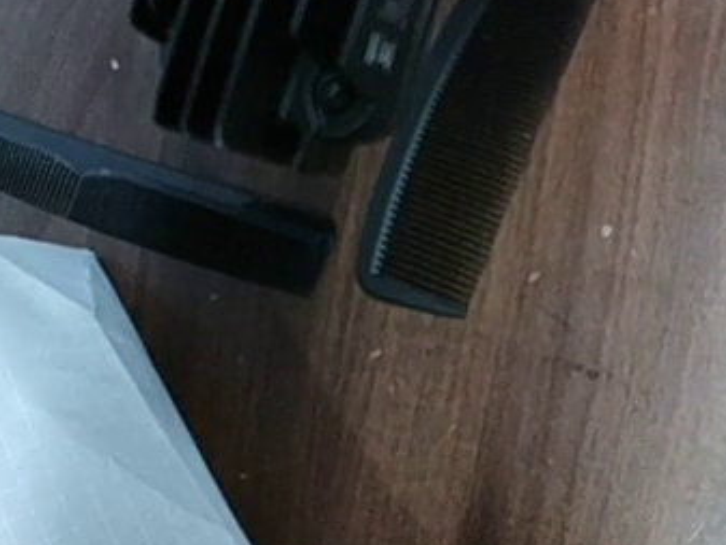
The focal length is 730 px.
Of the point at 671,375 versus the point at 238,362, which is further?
the point at 238,362

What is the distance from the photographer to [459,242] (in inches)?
6.69

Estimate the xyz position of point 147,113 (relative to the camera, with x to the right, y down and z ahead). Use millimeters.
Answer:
(-66, -47, 210)

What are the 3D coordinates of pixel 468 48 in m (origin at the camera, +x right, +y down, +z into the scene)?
(0.027, -0.058, 0.181)

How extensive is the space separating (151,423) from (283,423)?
0.138ft

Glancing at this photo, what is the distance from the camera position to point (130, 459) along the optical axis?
0.13m

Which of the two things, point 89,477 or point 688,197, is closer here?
point 89,477

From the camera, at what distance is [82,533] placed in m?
0.12

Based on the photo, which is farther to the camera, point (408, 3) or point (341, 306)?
point (341, 306)

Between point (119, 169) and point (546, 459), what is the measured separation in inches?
5.67

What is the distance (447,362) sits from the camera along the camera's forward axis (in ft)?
0.54

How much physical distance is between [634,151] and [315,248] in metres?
0.08

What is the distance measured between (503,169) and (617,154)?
0.091 feet

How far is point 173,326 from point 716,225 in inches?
5.46

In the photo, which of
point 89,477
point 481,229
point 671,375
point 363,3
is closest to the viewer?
point 363,3

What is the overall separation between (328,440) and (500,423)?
0.04 m

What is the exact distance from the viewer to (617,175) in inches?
6.37

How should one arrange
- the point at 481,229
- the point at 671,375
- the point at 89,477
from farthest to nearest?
1. the point at 481,229
2. the point at 671,375
3. the point at 89,477

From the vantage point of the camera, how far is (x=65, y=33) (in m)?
0.23

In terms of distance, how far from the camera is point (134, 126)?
21.0 centimetres

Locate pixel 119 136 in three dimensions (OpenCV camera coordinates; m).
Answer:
(-0.075, -0.040, 0.211)

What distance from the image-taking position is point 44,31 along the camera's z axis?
0.23m

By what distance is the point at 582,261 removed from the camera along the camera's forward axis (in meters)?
0.16
